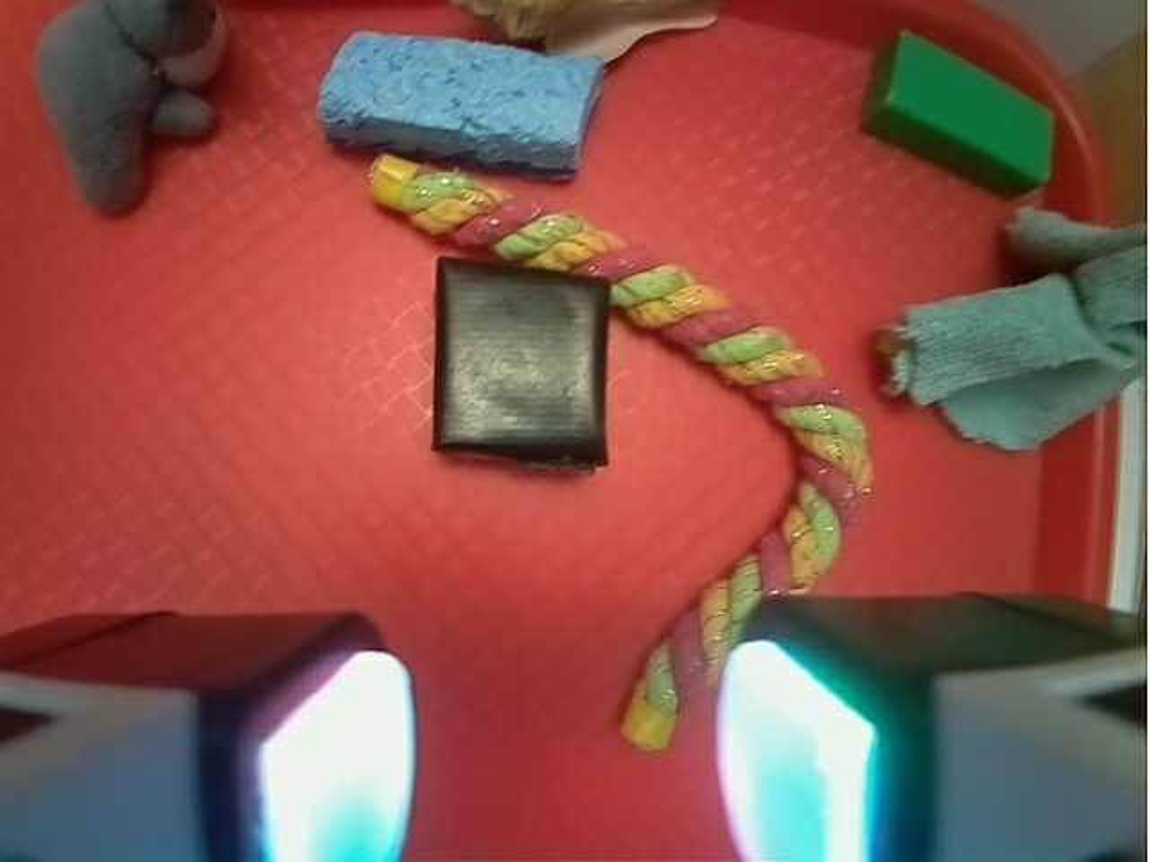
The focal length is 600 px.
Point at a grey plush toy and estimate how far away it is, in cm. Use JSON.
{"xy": [117, 61], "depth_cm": 12.9}
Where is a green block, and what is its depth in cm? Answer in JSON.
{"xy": [936, 106], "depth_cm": 17.3}
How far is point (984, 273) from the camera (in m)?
0.185
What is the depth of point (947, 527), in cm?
18.0
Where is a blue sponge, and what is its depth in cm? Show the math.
Position in the image: (492, 106)
Opposite edges: (323, 84), (588, 119)
Apparent span = sqrt((588 - 323)**2 + (119 - 84)**2) = 267 px
True span ~ 6.9 cm
Depth = focal length * true span / apparent span = 600 * 6.9 / 267 = 15.5 cm
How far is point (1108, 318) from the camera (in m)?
0.135
